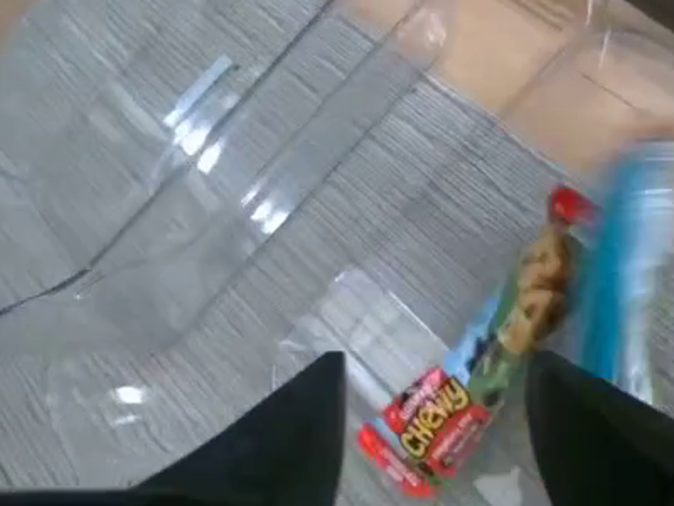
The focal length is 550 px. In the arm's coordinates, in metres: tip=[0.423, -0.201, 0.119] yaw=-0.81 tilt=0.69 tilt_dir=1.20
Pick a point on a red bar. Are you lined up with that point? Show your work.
Red bar: at (469, 387)
Where the gripper would land if it went straight down: (506, 395)
Gap right in the image ≈ -0.013 m
Gap up in the image ≈ 0.004 m
Image right, in the arm's axes = (cos(yaw), sin(yaw)) = (cos(-0.81), sin(-0.81)) = (0.689, -0.724)
Image up, in the arm's axes = (-sin(yaw), cos(yaw)) = (0.724, 0.689)
Move = gap right × image right + gap up × image up = -0.013 × (0.689, -0.724) + 0.004 × (0.724, 0.689) = (-0.006, 0.012) m
New position = tip + move = (0.423, -0.201) + (-0.006, 0.012) = (0.417, -0.189) m
Length of the move = √((-0.006)² + 0.012²) = 0.013 m
Lined up (within 0.02 m)? 0.013 < 0.02, so yes
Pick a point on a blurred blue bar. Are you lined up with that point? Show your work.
Blurred blue bar: at (627, 277)
Where the gripper would land if it went straight down: (506, 395)
Gap right in the image ≈ 0.048 m
Gap up in the image ≈ 0.044 m
Image right, in the arm's axes = (cos(yaw), sin(yaw)) = (cos(-0.81), sin(-0.81)) = (0.689, -0.724)
Image up, in the arm's axes = (-sin(yaw), cos(yaw)) = (0.724, 0.689)
Move = gap right × image right + gap up × image up = 0.048 × (0.689, -0.724) + 0.044 × (0.724, 0.689) = (0.065, -0.004) m
New position = tip + move = (0.423, -0.201) + (0.065, -0.004) = (0.488, -0.205) m
Length of the move = √(0.065² + (-0.004)²) = 0.065 m
Lined up (within 0.02 m)? 0.065 ≥ 0.02, so no
